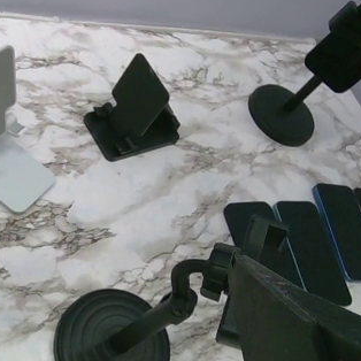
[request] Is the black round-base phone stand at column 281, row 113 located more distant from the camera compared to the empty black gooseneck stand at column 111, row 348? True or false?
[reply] true
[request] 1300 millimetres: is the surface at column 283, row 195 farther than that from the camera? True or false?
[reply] false
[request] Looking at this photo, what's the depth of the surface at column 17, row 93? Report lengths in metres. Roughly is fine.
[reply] 0.53 metres
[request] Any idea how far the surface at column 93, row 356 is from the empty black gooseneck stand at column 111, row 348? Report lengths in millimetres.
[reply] 19 millimetres
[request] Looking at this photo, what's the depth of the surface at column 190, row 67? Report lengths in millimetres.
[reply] 703 millimetres
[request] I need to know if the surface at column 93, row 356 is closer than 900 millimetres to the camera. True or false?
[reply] true
